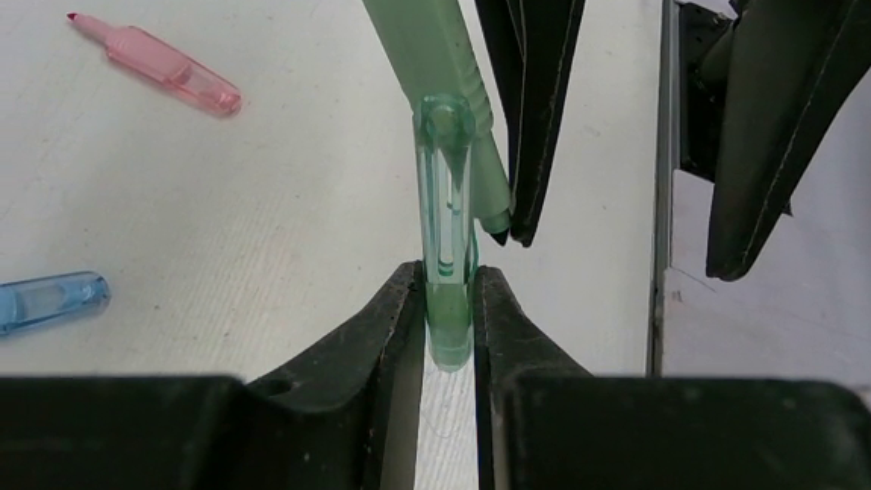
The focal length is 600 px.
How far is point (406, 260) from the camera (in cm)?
37.3
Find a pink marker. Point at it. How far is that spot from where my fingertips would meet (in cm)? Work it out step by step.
Where the fingertips would meet: pixel (451, 280), depth ≈ 14.9 cm
Pink marker: pixel (137, 49), depth ≈ 36.9 cm
Ahead = object depth - fingertip depth = 36.9 - 14.9 = 22.0 cm
Right of the fingertips ≈ -20.5 cm
Down from the fingertips ≈ -11.9 cm
Straight-line distance = √(ahead² + right² + down²) = √(22.0² + (-20.5)² + (-11.9)²) = 32.3 cm
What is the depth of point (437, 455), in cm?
32.5
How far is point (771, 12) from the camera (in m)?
0.134
